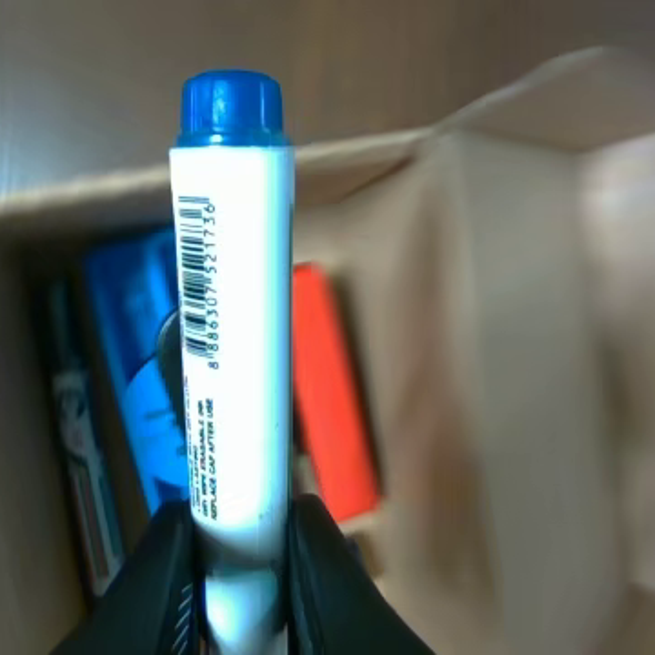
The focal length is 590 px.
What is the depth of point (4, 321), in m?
0.20
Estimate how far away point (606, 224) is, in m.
0.24
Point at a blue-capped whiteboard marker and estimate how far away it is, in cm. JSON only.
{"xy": [230, 157], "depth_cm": 6.8}
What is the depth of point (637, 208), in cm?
23.7
